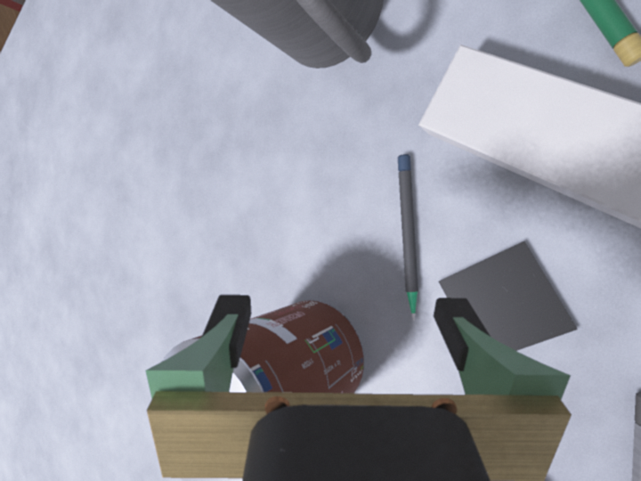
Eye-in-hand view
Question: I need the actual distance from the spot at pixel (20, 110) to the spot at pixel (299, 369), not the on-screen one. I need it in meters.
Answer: around 0.477 m

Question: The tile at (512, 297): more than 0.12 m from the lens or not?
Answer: yes

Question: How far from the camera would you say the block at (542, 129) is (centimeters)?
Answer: around 17.8 cm

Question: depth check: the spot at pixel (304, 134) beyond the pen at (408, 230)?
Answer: yes

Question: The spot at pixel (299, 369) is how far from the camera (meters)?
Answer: around 0.188 m

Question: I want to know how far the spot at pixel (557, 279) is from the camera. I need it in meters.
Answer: around 0.201 m

